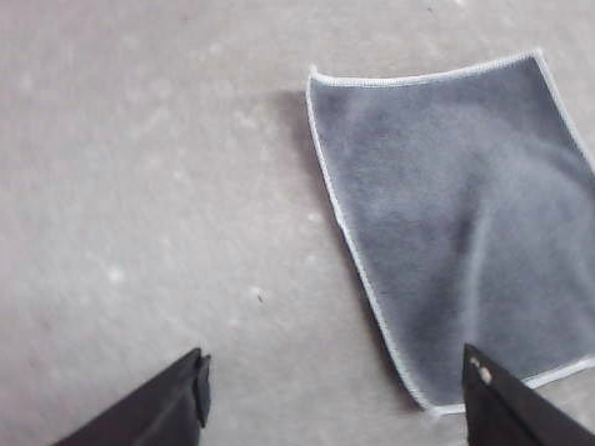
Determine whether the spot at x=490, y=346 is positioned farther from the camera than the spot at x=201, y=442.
yes
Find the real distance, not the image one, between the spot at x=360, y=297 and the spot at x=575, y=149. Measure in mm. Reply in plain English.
The real-world distance between the spot at x=360, y=297 and the spot at x=575, y=149 is approximately 249 mm.
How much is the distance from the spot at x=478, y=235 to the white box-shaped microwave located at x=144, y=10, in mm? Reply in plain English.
I can't see the white box-shaped microwave here.
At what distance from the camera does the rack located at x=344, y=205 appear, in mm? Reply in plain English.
I don't see a rack.
